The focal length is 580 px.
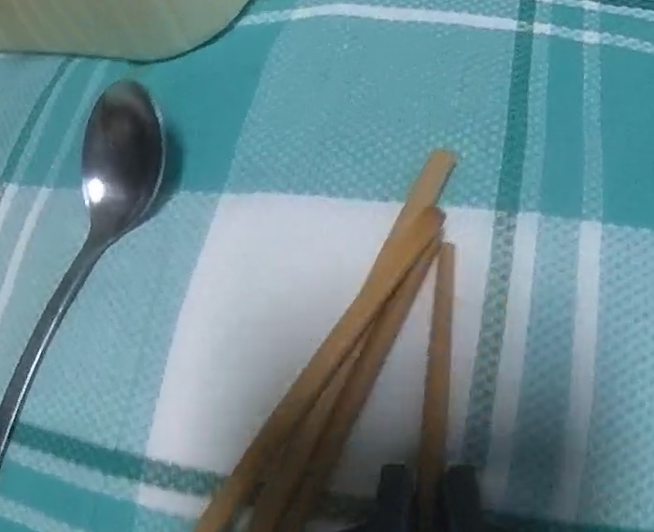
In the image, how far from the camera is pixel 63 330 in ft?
0.51

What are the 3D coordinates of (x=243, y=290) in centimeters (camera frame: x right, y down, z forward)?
(-2.2, 0.6, 14.7)

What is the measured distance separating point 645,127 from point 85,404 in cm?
17.4

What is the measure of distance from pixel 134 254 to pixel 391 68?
0.09 metres

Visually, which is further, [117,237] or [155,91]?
[155,91]

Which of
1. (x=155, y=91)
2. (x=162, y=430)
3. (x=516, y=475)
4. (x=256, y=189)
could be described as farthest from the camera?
(x=155, y=91)

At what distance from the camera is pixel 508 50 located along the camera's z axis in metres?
0.16

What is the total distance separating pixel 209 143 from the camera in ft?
0.56

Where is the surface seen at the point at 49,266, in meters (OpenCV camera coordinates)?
(-0.087, -0.002, 0.165)

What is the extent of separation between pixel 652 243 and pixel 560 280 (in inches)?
1.10

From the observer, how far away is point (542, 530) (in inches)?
4.28

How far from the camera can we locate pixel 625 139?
14.3 cm

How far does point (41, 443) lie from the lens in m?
0.14

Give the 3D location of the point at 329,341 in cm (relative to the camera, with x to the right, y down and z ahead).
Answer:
(0.0, 1.8, 13.3)

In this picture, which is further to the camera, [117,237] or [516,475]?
[117,237]

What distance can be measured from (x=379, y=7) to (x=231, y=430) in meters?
0.14

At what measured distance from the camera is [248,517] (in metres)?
0.12

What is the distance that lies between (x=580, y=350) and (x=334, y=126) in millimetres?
91

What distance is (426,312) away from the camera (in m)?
0.14

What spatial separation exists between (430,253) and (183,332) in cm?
6.6

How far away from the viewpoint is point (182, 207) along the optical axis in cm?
16.3

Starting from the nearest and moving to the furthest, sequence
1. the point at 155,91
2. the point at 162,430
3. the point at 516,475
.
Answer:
the point at 516,475
the point at 162,430
the point at 155,91
